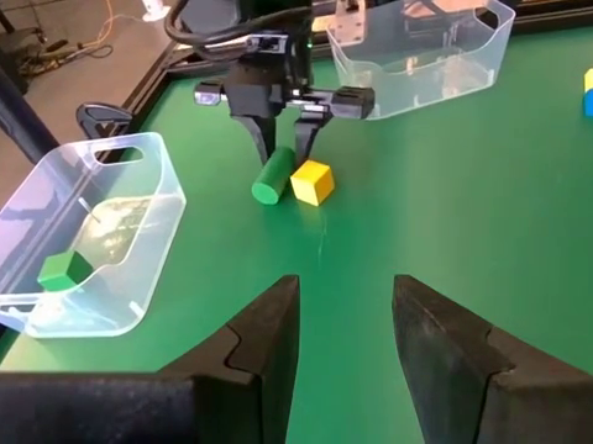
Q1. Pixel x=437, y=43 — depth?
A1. 56.5 centimeters

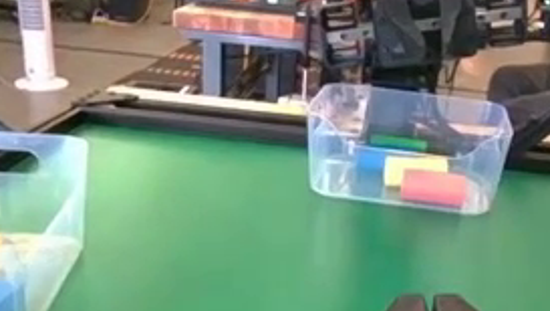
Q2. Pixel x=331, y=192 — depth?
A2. 63.0 centimeters

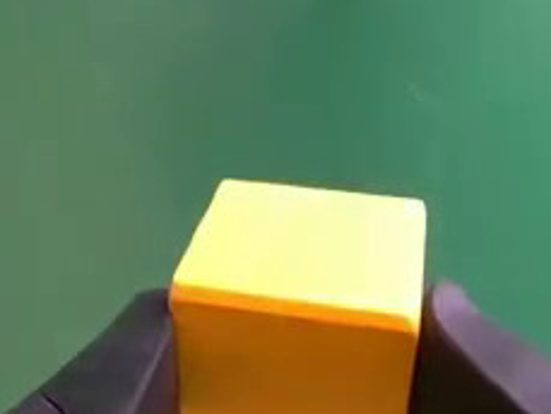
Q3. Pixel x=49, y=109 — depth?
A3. 27.0 centimeters

